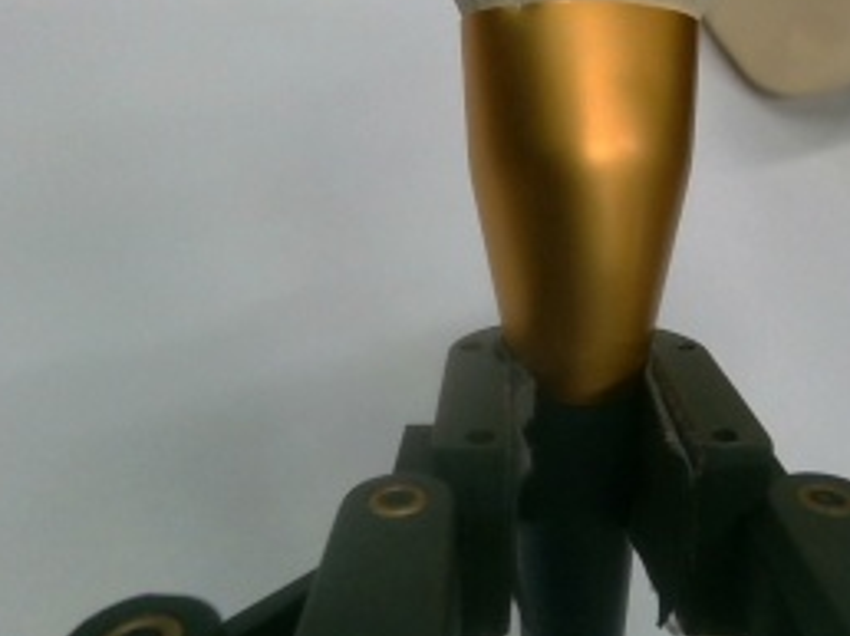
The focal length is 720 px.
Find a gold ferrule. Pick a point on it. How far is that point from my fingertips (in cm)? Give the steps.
Where the fingertips would meet: at (565, 391), depth ≈ 11.4 cm
Gold ferrule: at (578, 64), depth ≈ 7.5 cm
Ahead = object depth - fingertip depth = 7.5 - 11.4 = -3.9 cm
Right of the fingertips ≈ -0.2 cm
Down from the fingertips ≈ -3.7 cm
Distance = sqrt(ahead^2 + right^2 + down^2) = sqrt((-3.9)^2 + (-0.2)^2 + (-3.7)^2) = 5.4 cm
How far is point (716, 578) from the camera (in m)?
0.077
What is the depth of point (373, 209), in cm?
20.4
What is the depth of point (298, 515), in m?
0.164
